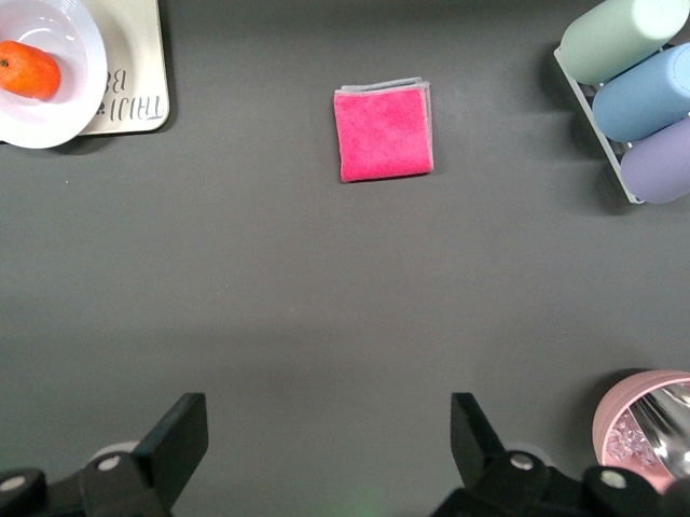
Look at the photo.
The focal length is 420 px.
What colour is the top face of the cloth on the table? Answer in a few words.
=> Bright pink
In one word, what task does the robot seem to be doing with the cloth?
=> Folding
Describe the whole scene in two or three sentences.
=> A dark two-fingered gripper reaches over a grey tabletop with a folded pink cloth near the top centre. At the upper left, an orange fruit sits in a white dish on a cream tray with lettering, and at the upper right a white rack holds green, blue and purple cylindrical items. A pink container with a shiny metal object and clear pinkish pieces inside is at the lower right.
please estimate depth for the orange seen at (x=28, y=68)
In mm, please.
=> 529
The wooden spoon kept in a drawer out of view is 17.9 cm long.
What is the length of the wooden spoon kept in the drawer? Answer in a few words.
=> 17.9 cm
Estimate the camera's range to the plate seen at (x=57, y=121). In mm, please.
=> 592
